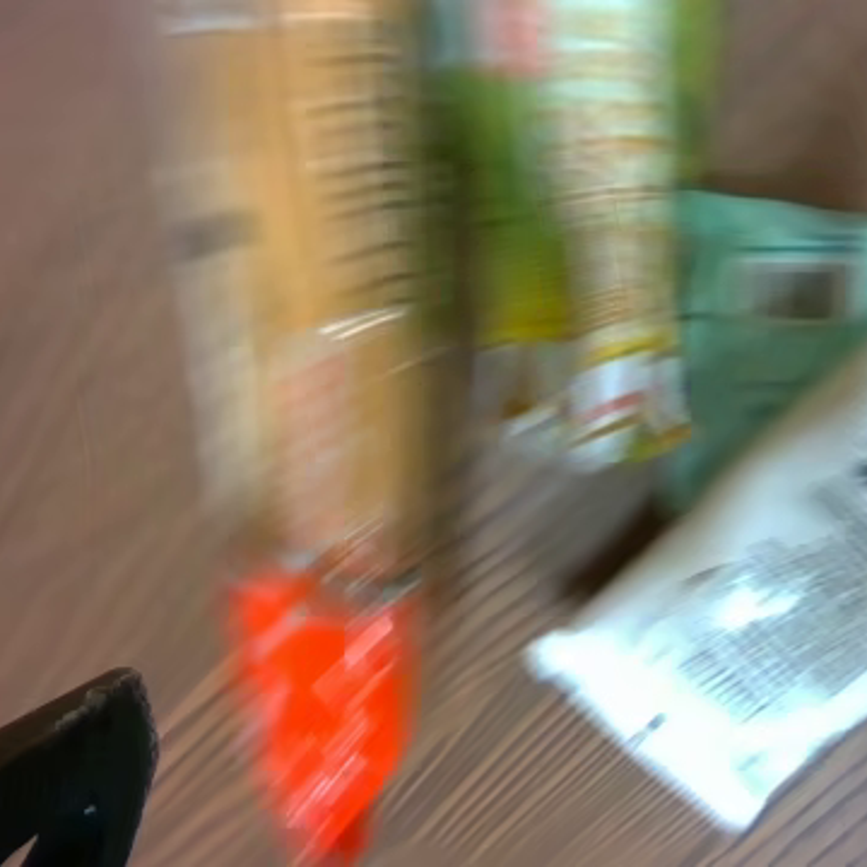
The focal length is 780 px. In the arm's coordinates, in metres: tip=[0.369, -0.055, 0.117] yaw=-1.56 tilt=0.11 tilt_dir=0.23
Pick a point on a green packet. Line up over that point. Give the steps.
Green packet: pixel (803, 275)
Spot straight below the gripper: (543, 416)
Offset right in the picture ≈ 0.067 m
Offset up in the picture ≈ 0.036 m
Picture right, in the arm's axes = (cos(yaw), sin(yaw)) = (cos(-1.56), sin(-1.56)) = (0.011, -1.000)
Picture up, in the arm's axes = (-sin(yaw), cos(yaw)) = (1.000, 0.011)
Move = offset right × picture right + offset up × picture up = 0.067 × (0.011, -1.000) + 0.036 × (1.000, 0.011) = (0.037, -0.067) m
New position = tip + move = (0.369, -0.055) + (0.037, -0.067) = (0.406, -0.122) m
Distance to move = √(0.037² + (-0.067)²) = 0.077 m
Lined up to begin with (within 0.02 m)? 0.077 ≥ 0.02, so no
